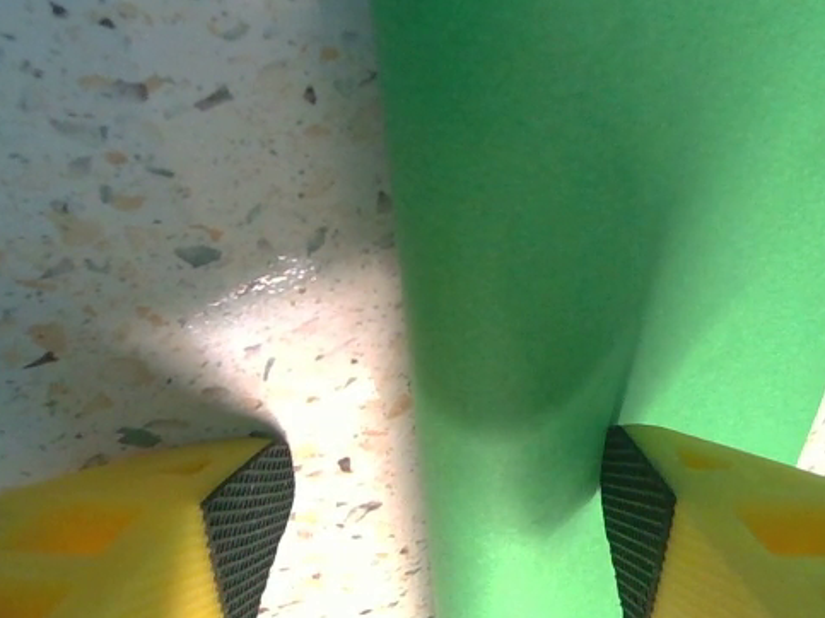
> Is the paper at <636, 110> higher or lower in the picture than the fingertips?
higher
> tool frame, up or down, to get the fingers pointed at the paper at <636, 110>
up
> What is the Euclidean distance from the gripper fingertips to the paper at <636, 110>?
0.054 metres
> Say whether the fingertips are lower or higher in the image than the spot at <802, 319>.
lower
